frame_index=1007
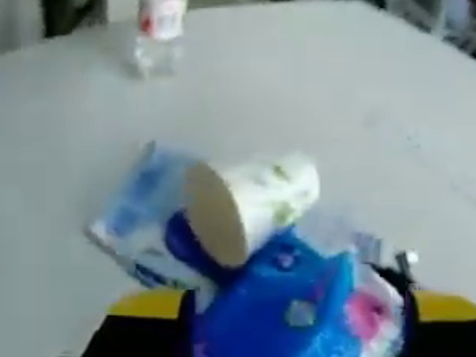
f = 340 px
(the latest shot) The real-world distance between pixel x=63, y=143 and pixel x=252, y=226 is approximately 237mm.
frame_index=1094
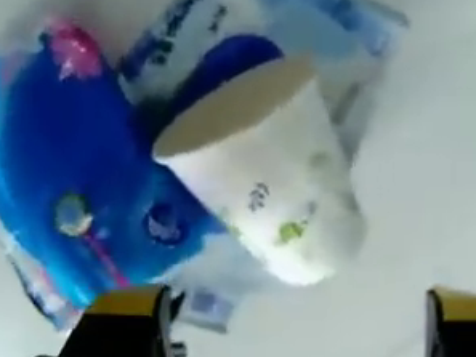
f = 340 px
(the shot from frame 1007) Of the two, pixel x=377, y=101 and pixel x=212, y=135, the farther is pixel x=377, y=101.
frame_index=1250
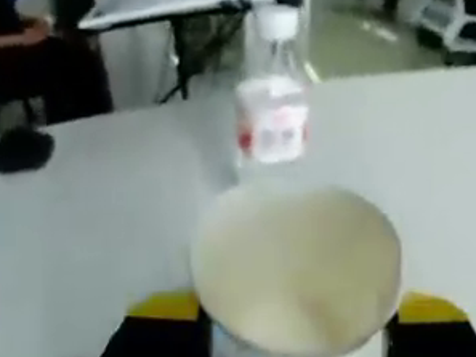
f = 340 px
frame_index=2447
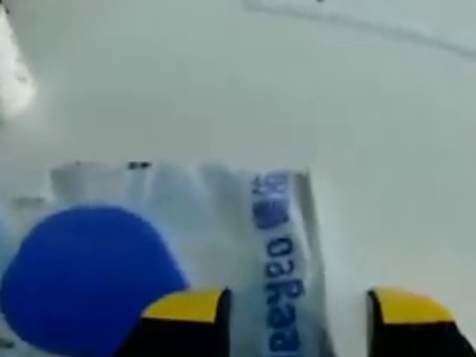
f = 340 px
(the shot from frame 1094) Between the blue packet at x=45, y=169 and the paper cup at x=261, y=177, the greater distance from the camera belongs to the blue packet.
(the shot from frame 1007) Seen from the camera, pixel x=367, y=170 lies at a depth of 343mm.
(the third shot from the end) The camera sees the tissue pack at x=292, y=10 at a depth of 161mm.
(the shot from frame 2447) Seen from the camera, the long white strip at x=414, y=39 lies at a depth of 211mm.
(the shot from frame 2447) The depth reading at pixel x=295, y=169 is 168mm.
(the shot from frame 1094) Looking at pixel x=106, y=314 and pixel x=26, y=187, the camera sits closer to pixel x=106, y=314.
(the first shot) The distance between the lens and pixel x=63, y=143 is 322mm.
